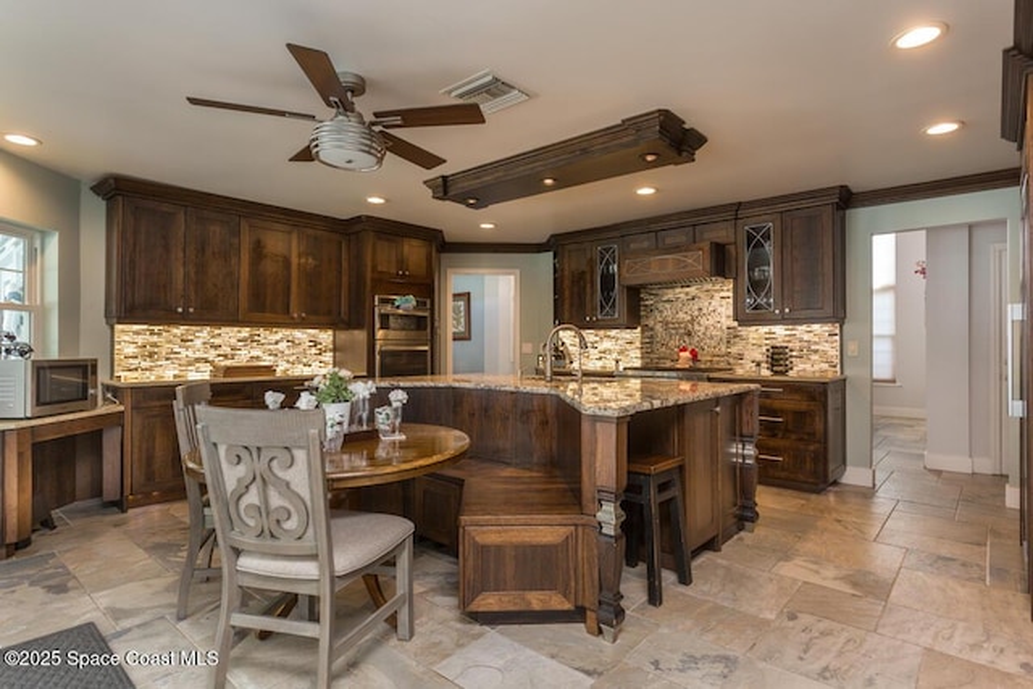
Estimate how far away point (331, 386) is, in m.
2.414
